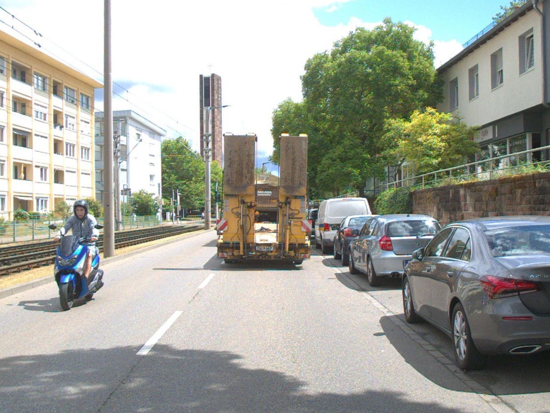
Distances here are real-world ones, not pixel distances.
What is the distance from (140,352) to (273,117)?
25.5m

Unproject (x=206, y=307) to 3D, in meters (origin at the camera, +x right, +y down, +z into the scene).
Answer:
(-1.10, 1.55, 10.40)

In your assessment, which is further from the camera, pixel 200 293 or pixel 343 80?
pixel 343 80

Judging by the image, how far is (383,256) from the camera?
1292cm

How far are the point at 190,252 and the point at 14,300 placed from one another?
13092 millimetres

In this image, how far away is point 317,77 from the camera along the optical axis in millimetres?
31510

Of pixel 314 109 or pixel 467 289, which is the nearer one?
pixel 467 289

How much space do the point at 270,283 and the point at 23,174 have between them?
4547 cm

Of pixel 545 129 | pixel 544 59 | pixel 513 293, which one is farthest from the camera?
pixel 545 129

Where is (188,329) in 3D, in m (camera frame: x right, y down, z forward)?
(-1.12, 1.52, 8.41)

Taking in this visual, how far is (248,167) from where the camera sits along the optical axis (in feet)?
55.6

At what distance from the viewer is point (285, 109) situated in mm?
30812

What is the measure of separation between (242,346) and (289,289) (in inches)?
223

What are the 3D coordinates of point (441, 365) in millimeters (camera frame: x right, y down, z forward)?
(1713, 1562, 6640)

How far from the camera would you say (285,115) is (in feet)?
99.9

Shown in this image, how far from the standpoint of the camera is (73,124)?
2572 inches

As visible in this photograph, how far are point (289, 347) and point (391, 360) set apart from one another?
1.20 meters

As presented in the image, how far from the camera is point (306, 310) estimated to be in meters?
10.3

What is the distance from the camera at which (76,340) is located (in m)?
7.73

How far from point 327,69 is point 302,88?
2619 millimetres

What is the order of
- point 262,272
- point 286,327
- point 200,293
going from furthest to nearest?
point 262,272, point 200,293, point 286,327

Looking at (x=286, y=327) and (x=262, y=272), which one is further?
(x=262, y=272)

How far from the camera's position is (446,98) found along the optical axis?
29693 mm
